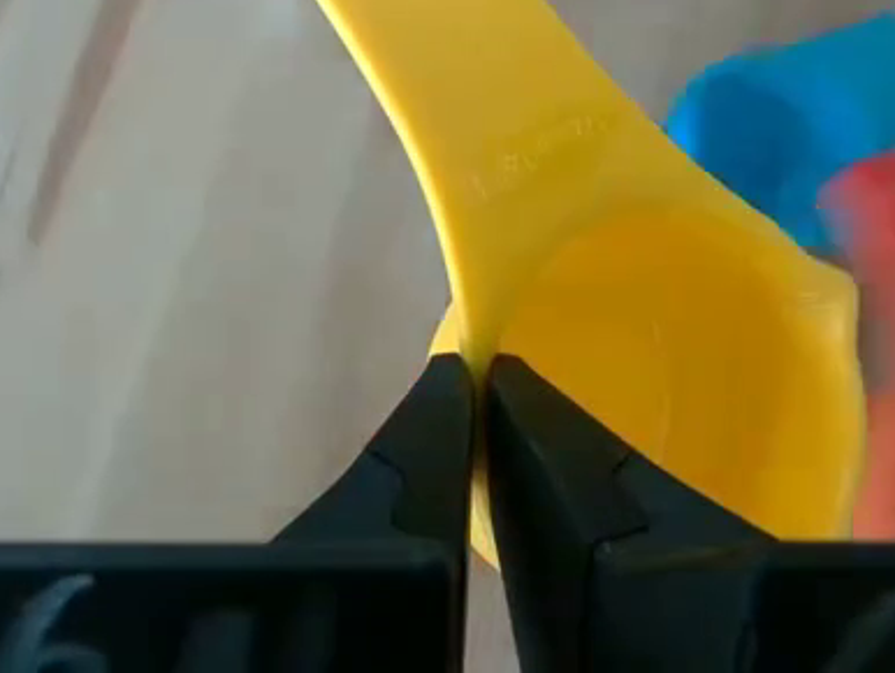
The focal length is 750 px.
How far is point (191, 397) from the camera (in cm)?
22.7
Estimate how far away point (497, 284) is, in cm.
10.6
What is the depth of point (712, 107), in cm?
22.6
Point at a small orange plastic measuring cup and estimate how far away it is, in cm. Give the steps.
Position in the image: (627, 279)
Edges: (324, 11), (849, 510)
Span in pixels = √((849 - 324)² + (510 - 11)²) = 724 px
Actual span ≈ 11.4 cm
Distance from the camera = focal length · actual span / span in pixels = 750 · 11.4 / 724 = 11.8 cm
